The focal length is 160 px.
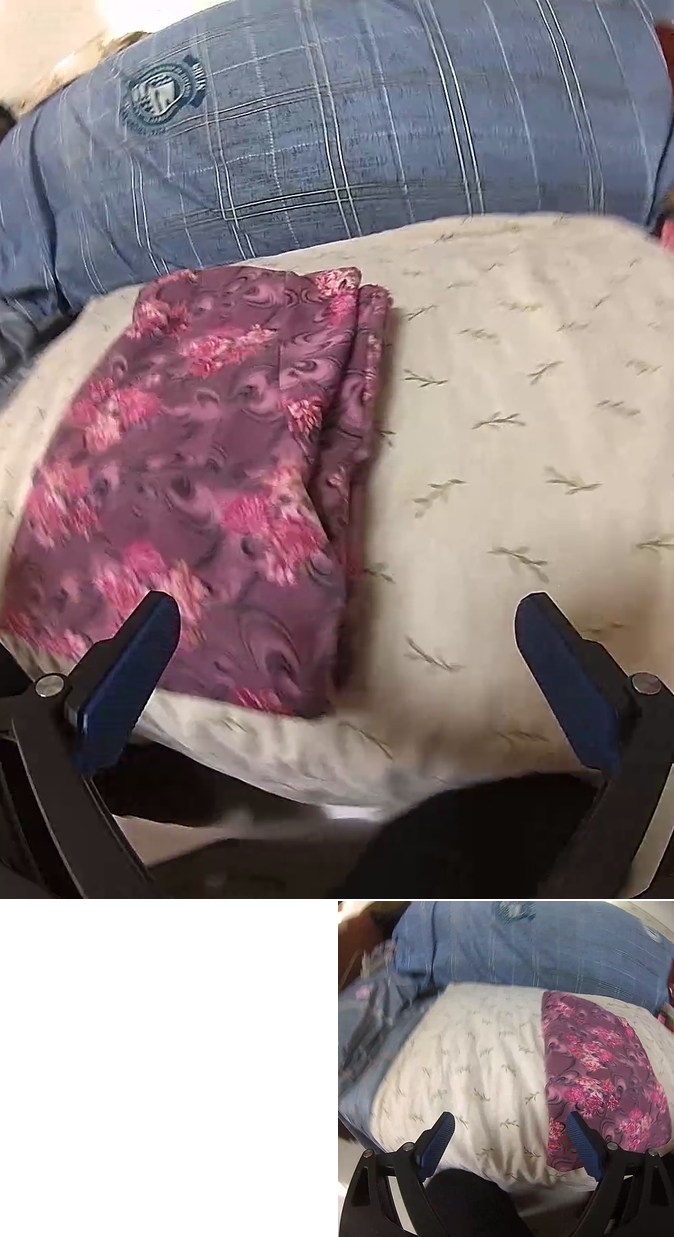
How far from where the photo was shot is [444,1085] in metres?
0.23

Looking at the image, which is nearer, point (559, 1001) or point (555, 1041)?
point (555, 1041)

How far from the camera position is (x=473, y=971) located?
1.504 ft

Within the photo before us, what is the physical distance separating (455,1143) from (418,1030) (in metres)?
0.27

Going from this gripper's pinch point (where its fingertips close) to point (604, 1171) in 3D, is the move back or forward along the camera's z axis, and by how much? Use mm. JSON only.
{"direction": "back", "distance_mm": 79}

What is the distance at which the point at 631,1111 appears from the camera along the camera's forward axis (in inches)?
6.07

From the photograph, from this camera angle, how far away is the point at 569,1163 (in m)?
0.14

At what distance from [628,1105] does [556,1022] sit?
165 millimetres

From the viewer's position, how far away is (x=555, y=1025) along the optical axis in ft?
0.77

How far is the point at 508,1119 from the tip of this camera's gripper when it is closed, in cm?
7.5

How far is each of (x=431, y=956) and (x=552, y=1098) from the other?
0.59m

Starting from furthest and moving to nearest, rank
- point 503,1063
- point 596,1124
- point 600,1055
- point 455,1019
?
1. point 455,1019
2. point 503,1063
3. point 600,1055
4. point 596,1124

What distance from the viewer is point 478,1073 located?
0.781 feet

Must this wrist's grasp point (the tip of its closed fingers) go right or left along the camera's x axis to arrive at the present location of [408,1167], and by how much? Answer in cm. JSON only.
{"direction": "left", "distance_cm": 5.0}

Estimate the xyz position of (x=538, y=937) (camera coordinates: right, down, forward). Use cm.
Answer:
(9.8, -41.7, 37.1)

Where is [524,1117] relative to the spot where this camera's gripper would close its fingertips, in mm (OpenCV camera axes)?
(20, 26, 69)

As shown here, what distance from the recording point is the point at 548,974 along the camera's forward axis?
440mm

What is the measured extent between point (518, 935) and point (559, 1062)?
0.46 metres

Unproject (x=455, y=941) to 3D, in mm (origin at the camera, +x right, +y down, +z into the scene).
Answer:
(-179, -437, 396)

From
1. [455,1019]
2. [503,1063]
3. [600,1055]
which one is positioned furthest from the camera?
[455,1019]

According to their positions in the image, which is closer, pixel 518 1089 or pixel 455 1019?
pixel 518 1089

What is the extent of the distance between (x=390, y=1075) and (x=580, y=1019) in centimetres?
36.6

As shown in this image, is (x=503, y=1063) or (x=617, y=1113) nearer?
(x=617, y=1113)

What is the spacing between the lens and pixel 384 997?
0.35 meters

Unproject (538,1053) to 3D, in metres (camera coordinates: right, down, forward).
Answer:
(0.051, -0.025, 0.251)

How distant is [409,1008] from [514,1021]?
36.1 cm

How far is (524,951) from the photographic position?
1.328 ft
